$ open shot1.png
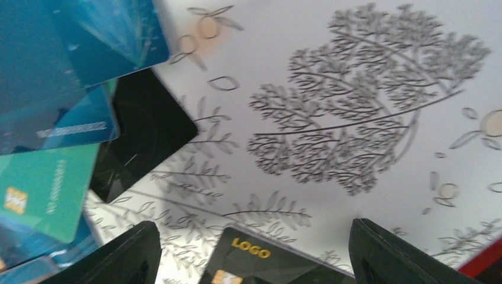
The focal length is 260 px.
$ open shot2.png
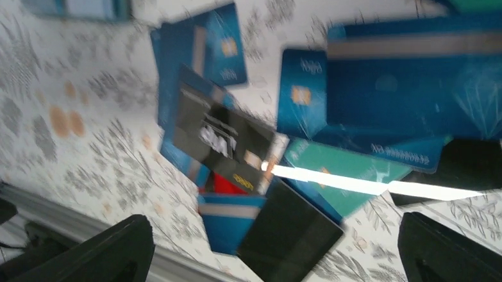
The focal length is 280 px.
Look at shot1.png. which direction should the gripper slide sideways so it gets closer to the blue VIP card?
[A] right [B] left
[B] left
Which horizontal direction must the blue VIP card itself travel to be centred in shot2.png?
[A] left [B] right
[A] left
